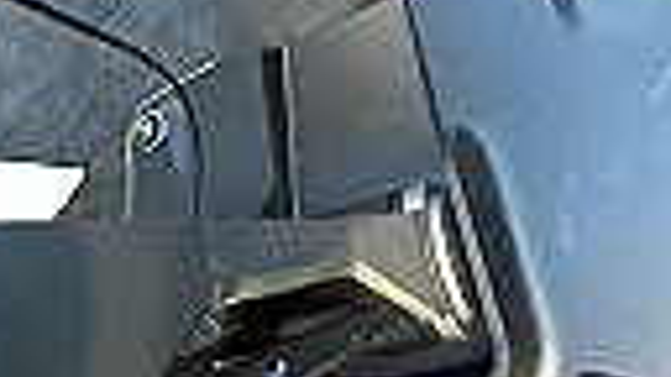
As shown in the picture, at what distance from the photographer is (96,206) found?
3.412ft

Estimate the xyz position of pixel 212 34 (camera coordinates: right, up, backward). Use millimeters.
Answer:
(-248, 313, -924)

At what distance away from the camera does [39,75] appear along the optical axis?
1.153m

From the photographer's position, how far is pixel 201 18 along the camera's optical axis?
3.081ft

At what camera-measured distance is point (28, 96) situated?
3.825ft

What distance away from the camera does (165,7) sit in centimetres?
97.8

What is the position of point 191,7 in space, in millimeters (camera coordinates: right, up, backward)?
(-299, 378, -951)

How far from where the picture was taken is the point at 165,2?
0.982 meters

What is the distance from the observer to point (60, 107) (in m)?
1.113

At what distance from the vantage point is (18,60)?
3.918ft

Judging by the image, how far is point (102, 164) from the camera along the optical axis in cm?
103.7
